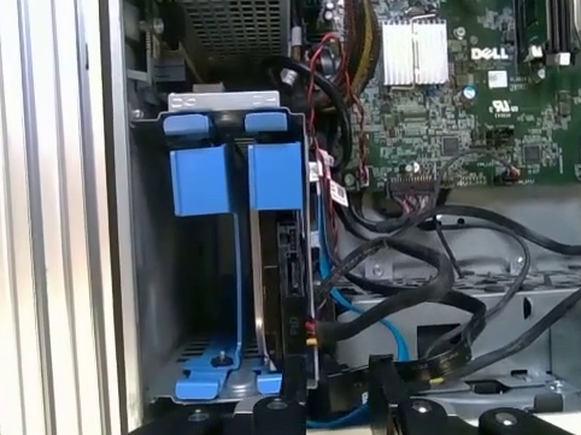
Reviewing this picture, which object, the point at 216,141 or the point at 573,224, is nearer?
the point at 216,141

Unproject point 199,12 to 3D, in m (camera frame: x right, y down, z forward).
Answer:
(-0.043, -0.098, 0.230)

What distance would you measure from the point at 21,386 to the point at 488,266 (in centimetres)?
34.6

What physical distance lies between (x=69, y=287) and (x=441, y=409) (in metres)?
0.301

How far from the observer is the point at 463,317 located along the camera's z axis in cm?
25.0

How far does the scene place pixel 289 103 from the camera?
27.7cm

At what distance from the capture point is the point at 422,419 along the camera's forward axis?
4.07 inches

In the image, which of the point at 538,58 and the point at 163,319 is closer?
the point at 163,319

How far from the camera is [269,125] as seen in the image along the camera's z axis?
18.8 cm

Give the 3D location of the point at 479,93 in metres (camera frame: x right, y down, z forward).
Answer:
(0.132, -0.087, 0.332)

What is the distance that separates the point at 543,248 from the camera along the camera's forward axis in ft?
1.085

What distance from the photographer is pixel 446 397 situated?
0.220 metres

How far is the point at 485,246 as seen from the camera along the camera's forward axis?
13.47 inches

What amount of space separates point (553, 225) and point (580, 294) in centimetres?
13.6

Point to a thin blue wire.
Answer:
(388,327)

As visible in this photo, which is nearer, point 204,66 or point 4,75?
point 204,66

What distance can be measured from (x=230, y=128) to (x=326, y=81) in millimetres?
86

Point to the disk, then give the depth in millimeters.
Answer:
(280,286), 196 millimeters

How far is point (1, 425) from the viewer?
335mm
